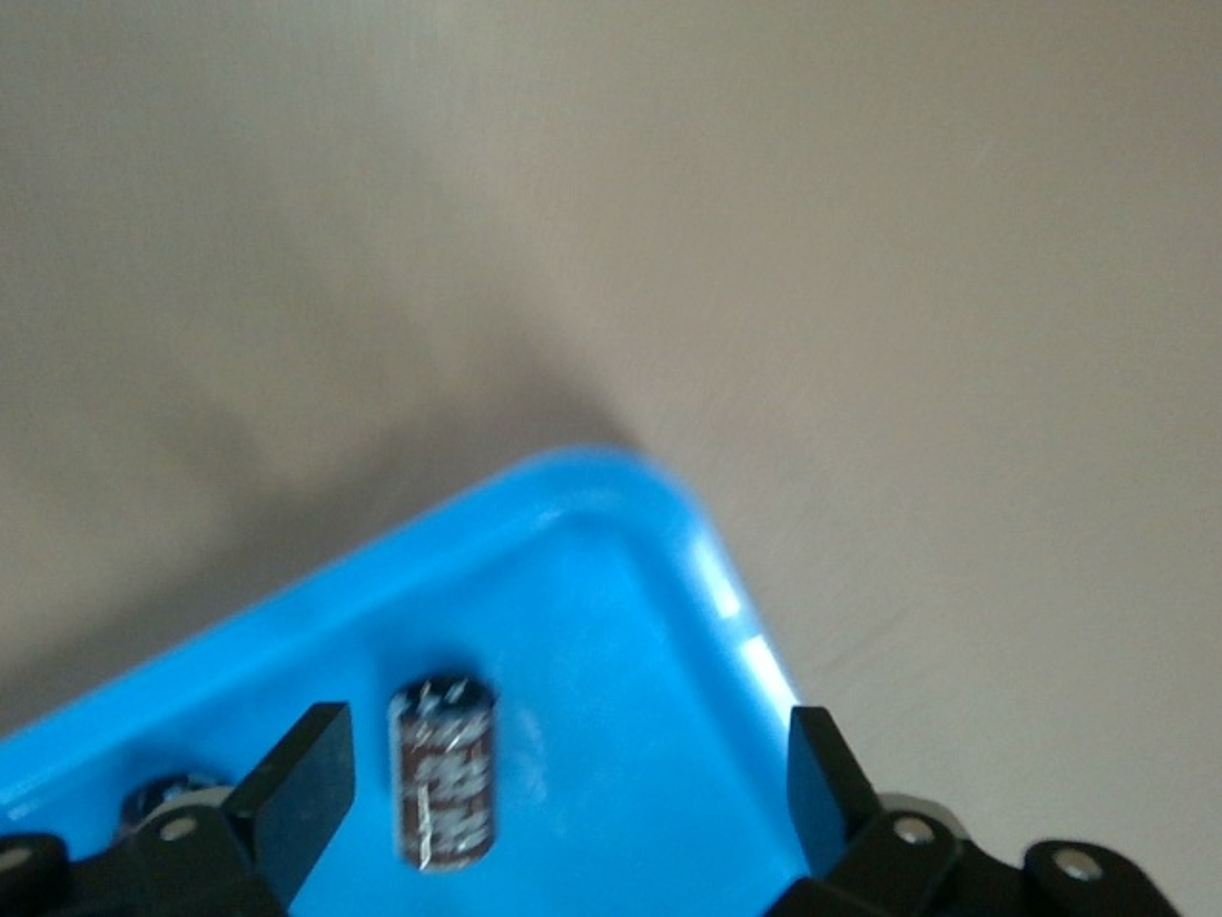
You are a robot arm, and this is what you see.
the electrolytic capacitor aperture needed:
2.6 cm.
the electrolytic capacitor z-depth:
19.4 cm.
the electrolytic capacitor max extent:
5.3 cm.
